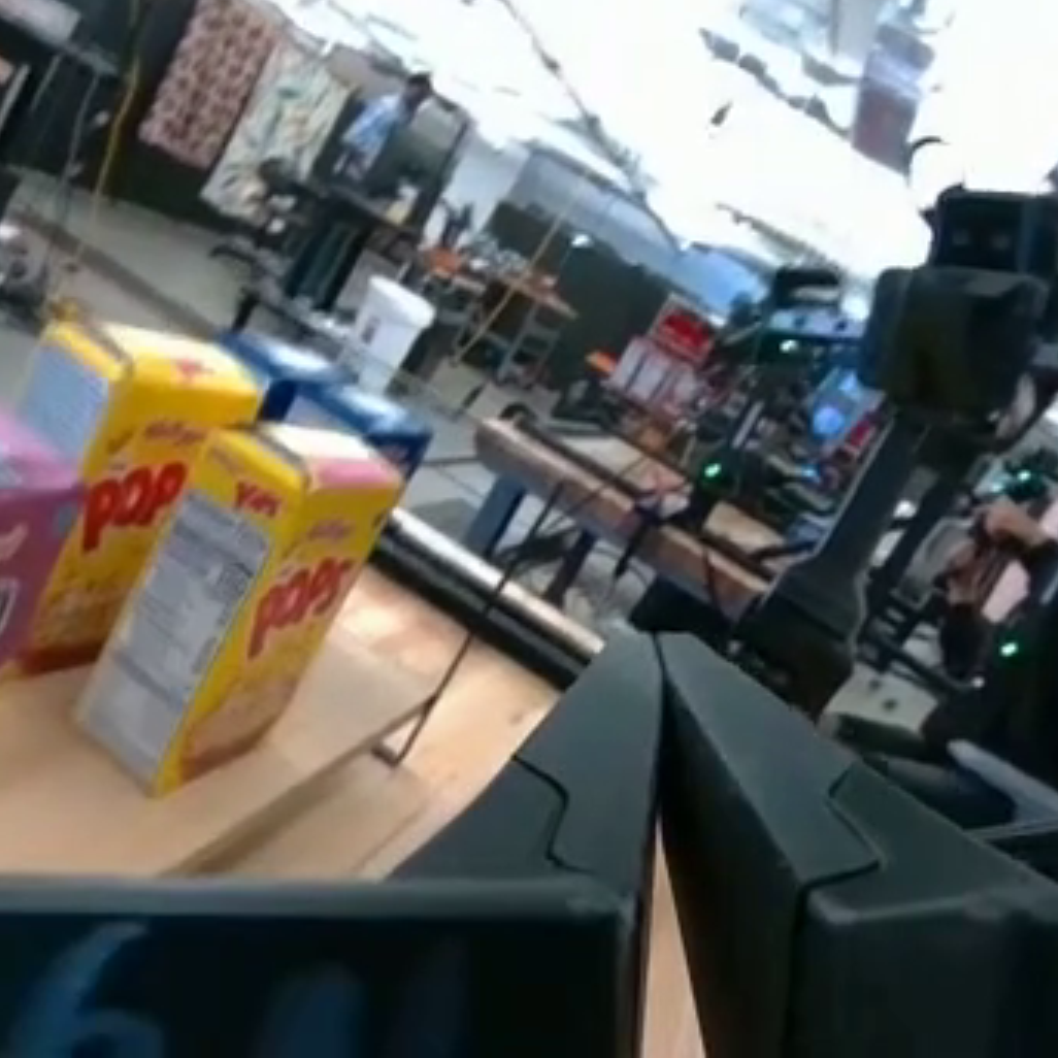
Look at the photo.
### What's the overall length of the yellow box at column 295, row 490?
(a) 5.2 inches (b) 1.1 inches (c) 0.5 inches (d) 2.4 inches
(a)

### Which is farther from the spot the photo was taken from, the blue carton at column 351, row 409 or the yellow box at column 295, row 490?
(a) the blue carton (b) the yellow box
(a)

